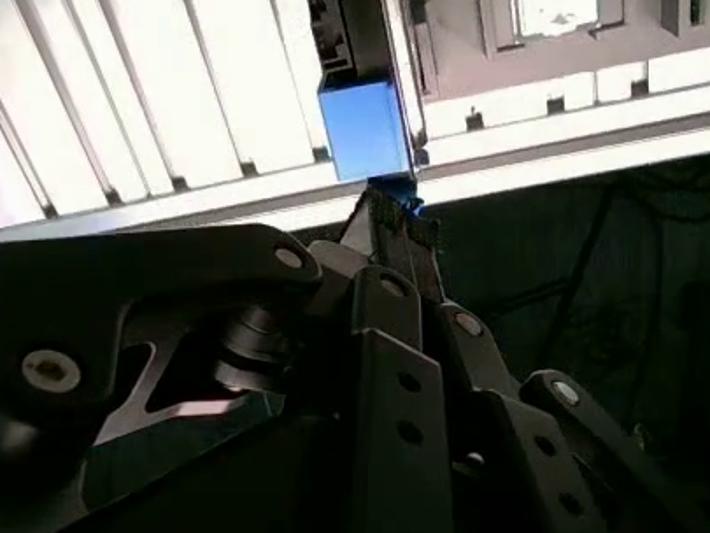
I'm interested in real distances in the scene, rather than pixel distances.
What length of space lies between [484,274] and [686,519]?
1.240 metres

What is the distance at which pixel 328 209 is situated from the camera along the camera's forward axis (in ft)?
1.241

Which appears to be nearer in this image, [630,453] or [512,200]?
[630,453]

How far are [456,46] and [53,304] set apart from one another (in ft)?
0.915

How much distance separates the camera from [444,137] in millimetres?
356

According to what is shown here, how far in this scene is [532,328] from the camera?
54.13 inches

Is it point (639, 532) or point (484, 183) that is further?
point (484, 183)

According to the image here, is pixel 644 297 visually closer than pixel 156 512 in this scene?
No

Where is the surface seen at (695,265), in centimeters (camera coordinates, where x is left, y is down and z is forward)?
(-63.5, -0.1, 130.7)

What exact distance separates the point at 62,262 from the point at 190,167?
29.2cm

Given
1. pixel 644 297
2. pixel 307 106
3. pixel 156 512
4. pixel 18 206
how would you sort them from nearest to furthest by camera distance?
pixel 156 512 → pixel 307 106 → pixel 18 206 → pixel 644 297

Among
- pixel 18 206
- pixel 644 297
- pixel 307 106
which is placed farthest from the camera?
pixel 644 297

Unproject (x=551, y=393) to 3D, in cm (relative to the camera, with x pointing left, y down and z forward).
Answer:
(-3.3, 2.1, 11.7)

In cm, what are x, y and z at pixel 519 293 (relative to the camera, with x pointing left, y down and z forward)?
(-31.6, 5.3, 133.9)

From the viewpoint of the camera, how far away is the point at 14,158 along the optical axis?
1.214ft

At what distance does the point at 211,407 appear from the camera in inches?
4.23

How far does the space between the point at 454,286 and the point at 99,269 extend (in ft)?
4.174

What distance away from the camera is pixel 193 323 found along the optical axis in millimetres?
101

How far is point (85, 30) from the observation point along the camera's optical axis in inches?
13.16

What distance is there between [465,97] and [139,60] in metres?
0.161

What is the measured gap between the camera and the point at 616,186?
4.038ft

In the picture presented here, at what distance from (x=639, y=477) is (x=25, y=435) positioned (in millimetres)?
86

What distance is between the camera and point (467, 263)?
1.312 meters
